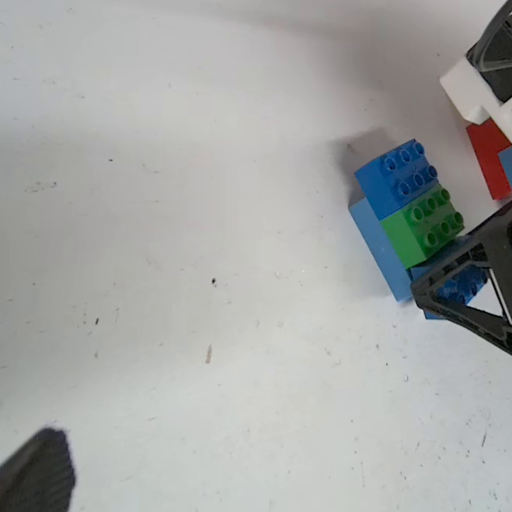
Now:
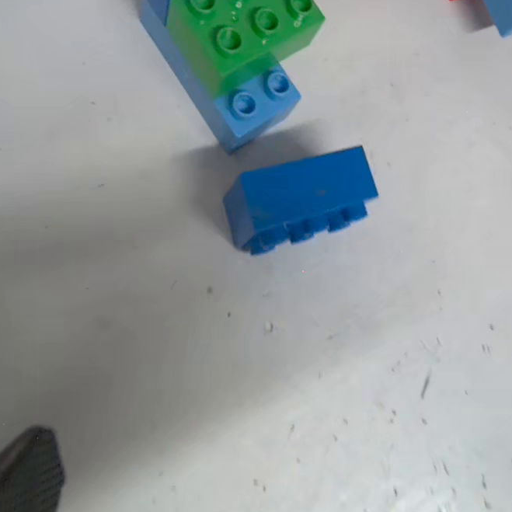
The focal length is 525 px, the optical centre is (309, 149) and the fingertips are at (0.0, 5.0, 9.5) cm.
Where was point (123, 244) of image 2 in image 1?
[336, 304]
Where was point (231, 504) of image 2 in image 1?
[389, 482]
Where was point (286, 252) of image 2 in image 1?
[416, 329]
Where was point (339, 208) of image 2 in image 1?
[467, 287]
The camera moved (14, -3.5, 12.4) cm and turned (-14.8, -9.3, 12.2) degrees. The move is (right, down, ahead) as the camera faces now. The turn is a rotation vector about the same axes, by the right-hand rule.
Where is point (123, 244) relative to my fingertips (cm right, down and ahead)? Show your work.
In image 1: (336, 304)
Lens distortion: small
Corrected for the turn = (336, 304) rotated by (14.8, 9.3, -12.2) degrees = (438, 149)
Parallax in x = 438 - 123 = 315 px
Pixels from centre = 438 - 309 = 129 px
Depth = (focal length · move right - pixels from centre · move ahead) / parallax = (525 · 14 - 129 · 12.4) / 315 = (7350 - 1599.6) / 315 = 5750.4 / 315 = 18.3 cm
Right of the camera ≈ -6.5 cm
Down from the camera ≈ 3.1 cm
Offset = (right, down, depth) - fingertips = (-6.5, 3.1, 18.3) - (0.0, 5.0, 9.5) = (-6.5, -1.9, 8.8) cm
Is that point where the fingertips would close? no
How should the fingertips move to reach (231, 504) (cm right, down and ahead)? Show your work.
In image 1: (389, 482)
Lens distortion: small
Corrected for the turn = (389, 482) rotated by (14.8, 9.3, -12.2) degrees = (516, 296)
Parallax in x = 516 - 231 = 285 px
Pixels from centre = 516 - 309 = 207 px
Depth = (focal length · move right - pixels from centre · move ahead) / parallax = (525 · 14 - 207 · 12.4) / 285 = (7350 - 2566.8) / 285 = 4783.2 / 285 = 16.8 cm
Right of the camera ≈ -2.5 cm
Down from the camera ≈ 10.7 cm
Offset = (right, down, depth) - fingertips = (-2.5, 10.7, 16.8) - (0.0, 5.0, 9.5) = (-2.5, 5.7, 7.3) cm
Is that point where the fingertips would close? no
